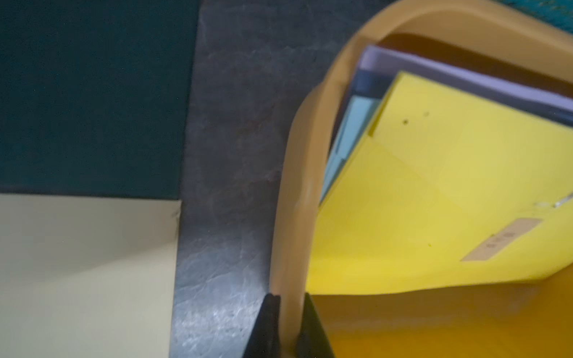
camera range to pixel x=151, y=84	0.103 m
pixel x=196, y=152 depth value	0.115 m
depth to pixel x=78, y=296	0.107 m
more distant: pixel x=571, y=274 or pixel x=173, y=179	pixel x=571, y=274
farther of pixel x=445, y=277 and pixel x=347, y=17	pixel x=445, y=277
